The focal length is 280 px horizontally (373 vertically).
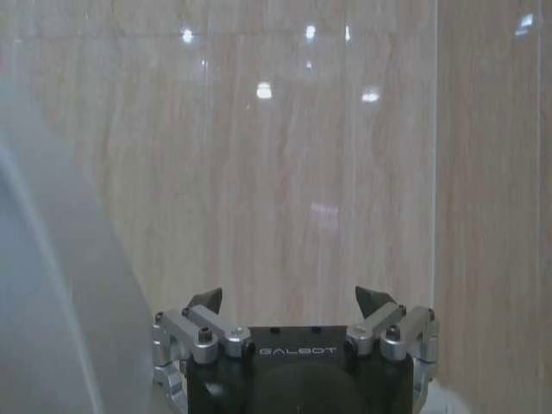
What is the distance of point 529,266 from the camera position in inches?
12.93

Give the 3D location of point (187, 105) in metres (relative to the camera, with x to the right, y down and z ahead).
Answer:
(-0.205, -0.177, 0.629)

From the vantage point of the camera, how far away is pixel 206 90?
0.63 m

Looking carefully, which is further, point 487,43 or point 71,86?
point 71,86

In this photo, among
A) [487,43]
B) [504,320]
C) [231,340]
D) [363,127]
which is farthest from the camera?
[363,127]

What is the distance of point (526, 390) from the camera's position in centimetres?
32.5

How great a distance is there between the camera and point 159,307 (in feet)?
2.00

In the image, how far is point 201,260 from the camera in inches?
23.72

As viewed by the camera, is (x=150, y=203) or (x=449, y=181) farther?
(x=150, y=203)

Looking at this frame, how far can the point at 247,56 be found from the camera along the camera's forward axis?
634 millimetres

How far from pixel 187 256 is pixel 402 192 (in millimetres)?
466

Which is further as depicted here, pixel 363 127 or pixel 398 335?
pixel 363 127

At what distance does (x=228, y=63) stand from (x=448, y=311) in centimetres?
58.6

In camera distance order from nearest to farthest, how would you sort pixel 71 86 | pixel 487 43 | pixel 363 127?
1. pixel 487 43
2. pixel 363 127
3. pixel 71 86

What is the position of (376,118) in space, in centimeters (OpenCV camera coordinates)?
(20.8, -14.6, 59.3)

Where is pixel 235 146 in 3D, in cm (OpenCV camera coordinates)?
(-9.4, -10.4, 60.9)

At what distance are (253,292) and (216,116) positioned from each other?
0.30 meters

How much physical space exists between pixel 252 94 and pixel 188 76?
0.16 meters

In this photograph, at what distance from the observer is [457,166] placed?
493mm

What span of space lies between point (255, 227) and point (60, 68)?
58.4cm

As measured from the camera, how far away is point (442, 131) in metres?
0.56

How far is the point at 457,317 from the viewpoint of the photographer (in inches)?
18.39

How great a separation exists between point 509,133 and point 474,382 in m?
0.28
